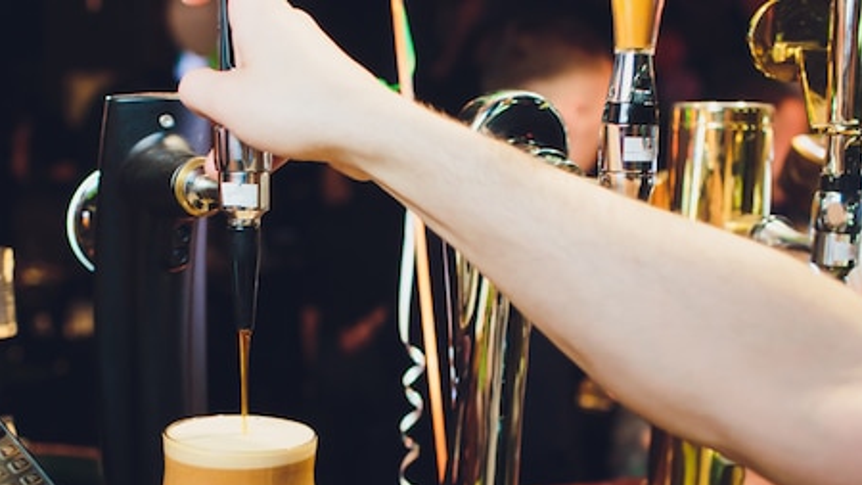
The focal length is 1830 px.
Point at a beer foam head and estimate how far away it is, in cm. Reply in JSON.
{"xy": [238, 441], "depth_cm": 105.1}
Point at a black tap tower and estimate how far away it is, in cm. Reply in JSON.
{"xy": [144, 305], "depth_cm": 118.6}
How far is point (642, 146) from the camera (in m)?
1.08
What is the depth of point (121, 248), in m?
1.17
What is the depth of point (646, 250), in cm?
100.7
